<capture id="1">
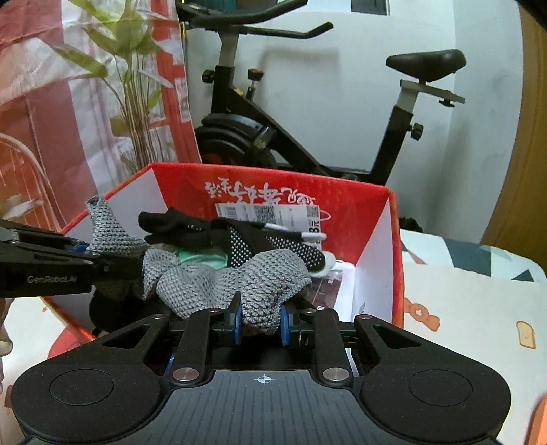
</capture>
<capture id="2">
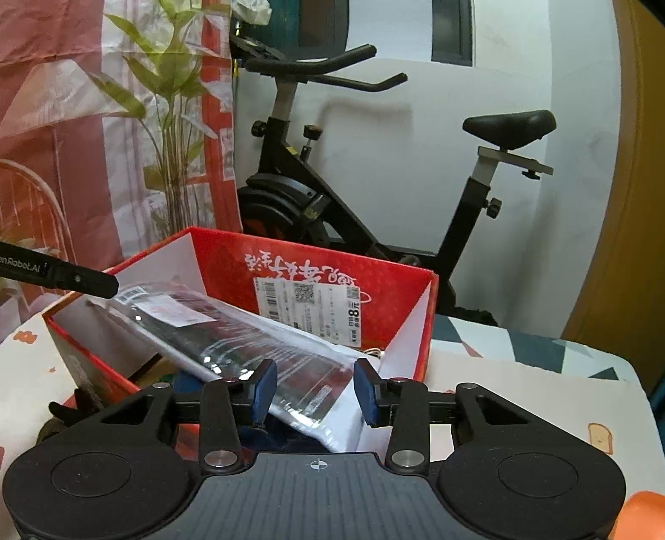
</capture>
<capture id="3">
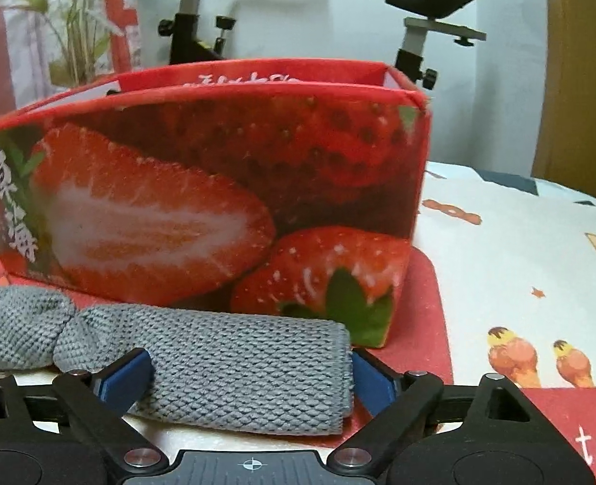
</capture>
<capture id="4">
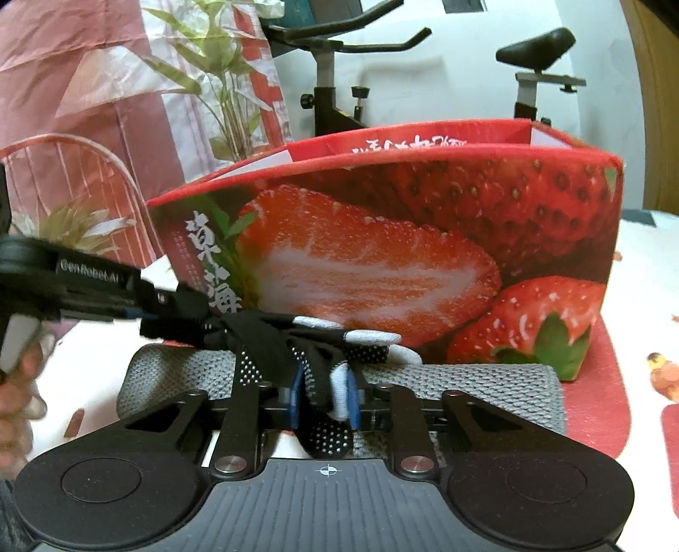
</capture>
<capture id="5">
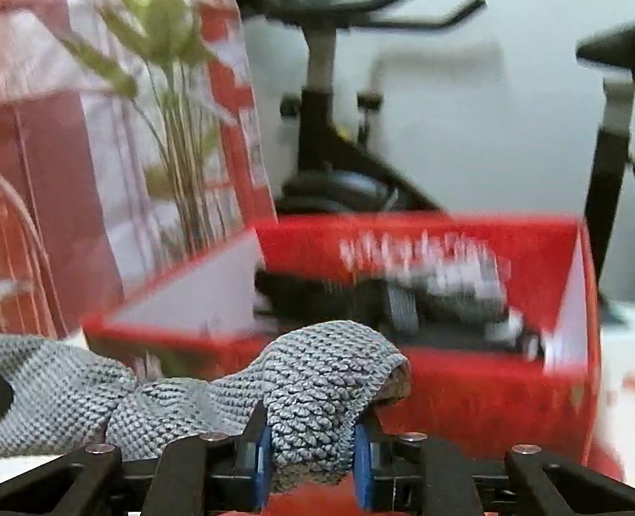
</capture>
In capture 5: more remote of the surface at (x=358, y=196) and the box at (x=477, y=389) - The surface at (x=358, y=196)
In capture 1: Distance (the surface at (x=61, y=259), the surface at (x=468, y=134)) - 0.948 m
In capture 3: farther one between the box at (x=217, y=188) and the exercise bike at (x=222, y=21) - The exercise bike
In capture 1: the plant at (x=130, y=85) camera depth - 0.486 m
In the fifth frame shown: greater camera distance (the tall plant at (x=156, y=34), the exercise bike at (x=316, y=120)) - The exercise bike
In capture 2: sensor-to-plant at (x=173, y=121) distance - 0.582 m
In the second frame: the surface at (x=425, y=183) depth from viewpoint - 1.009 m
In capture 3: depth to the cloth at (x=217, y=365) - 0.135 m
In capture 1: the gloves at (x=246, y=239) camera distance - 0.225 m
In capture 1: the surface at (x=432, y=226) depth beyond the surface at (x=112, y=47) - 0.498 m
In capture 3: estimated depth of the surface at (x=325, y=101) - 0.119 m
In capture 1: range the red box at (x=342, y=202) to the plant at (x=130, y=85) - 0.584 m
